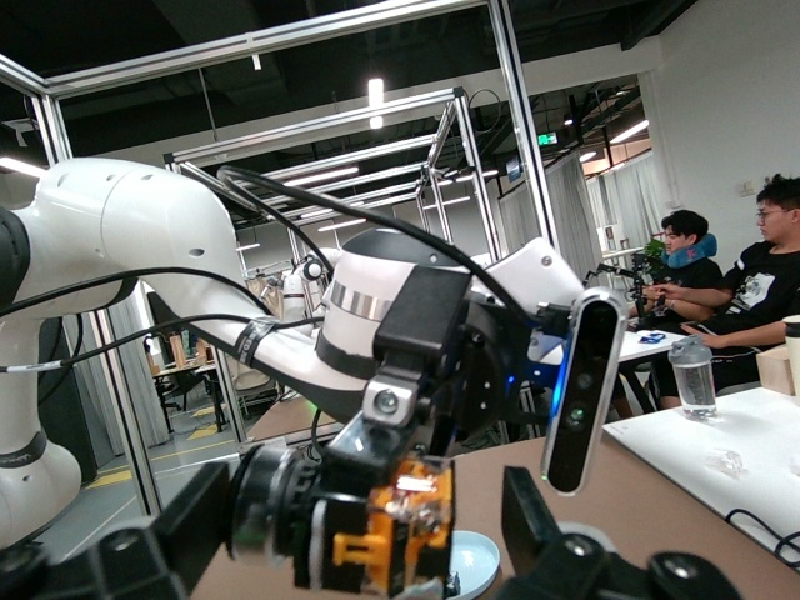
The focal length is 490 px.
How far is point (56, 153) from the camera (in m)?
1.017
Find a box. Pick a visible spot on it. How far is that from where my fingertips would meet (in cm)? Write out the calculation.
Where the fingertips would meet: pixel (371, 478), depth ~ 16.4 cm
Box: pixel (773, 361), depth ~ 112.9 cm
Forward = object depth - fingertip depth = 112.9 - 16.4 = 96.5 cm
Right of the fingertips ~ 88.3 cm
Down from the fingertips ~ 8.2 cm
Distance = sqrt(forward**2 + right**2 + down**2) = sqrt(96.5**2 + 88.3**2 + 8.2**2) = 131.1 cm
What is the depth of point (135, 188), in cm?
39.6
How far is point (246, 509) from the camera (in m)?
0.145
